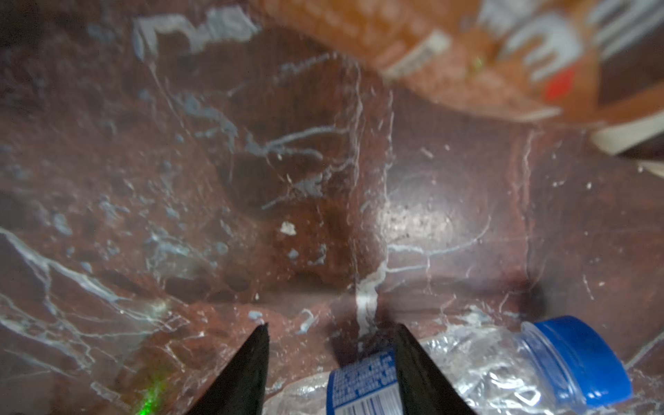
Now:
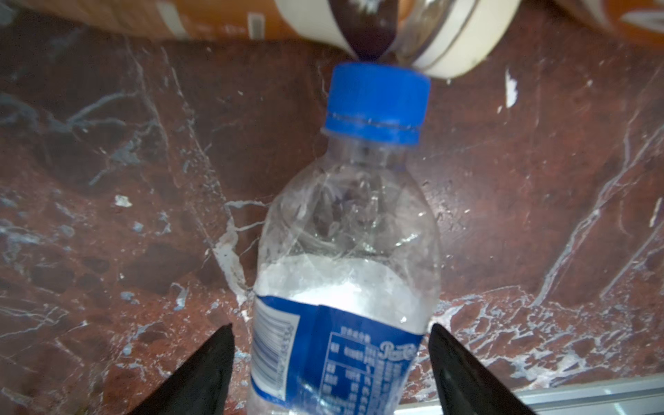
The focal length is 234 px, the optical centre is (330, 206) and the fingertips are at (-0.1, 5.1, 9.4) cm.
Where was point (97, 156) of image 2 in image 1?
[280, 183]
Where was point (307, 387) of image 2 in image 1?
out of view
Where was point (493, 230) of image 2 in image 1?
[616, 303]
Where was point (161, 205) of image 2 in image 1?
[325, 237]
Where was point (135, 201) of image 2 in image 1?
[301, 230]
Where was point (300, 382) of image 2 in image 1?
out of view
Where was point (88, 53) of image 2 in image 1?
[315, 84]
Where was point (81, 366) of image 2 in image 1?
[182, 372]
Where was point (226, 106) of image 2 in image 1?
[428, 157]
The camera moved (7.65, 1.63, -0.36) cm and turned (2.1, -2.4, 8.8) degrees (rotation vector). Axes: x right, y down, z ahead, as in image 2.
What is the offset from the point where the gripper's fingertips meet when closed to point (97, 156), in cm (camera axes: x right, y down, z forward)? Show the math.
In image 1: (280, 183)
Lens distortion: small
With the camera's turn undone = (280, 183) rotated by (-2.1, 2.4, -8.8) degrees = (288, 199)
Parallax in x = 288 − 97 = 191 px
Pixels from centre = 288 − 330 = -42 px
Depth = (focal length × move right − pixels from centre × move ahead) / parallax = (234 × 7.65 − (-42) × (-0.36)) / 191 = (1790.1 − 15.12) / 191 = 1774.98 / 191 = 9.3 cm
Right of the camera = (x − centre x) × depth / focal length = (97 − 330) × 9.3 / 234 = -9.3 cm
Down from the camera = (y − centre y) × depth / focal length = (156 − 206) × 9.3 / 234 = -2.0 cm
Offset = (right, down, depth) − fingertips = (-9.3, -2.0, 9.3) − (-0.1, 5.1, 9.4) = (-9.2, -7.1, -0.1) cm
Between the fingers? no
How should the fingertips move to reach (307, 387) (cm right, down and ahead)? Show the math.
In image 1: out of view, so can't triangulate
Depth ≈ 7.5 cm
Right of the camera ≈ -0.7 cm
Down from the camera ≈ 5.4 cm
Offset = (right, down, depth) − fingertips = (-0.7, 5.4, 7.5) − (-0.1, 5.1, 9.4) = (-0.6, 0.3, -1.9) cm
Between the fingers? yes
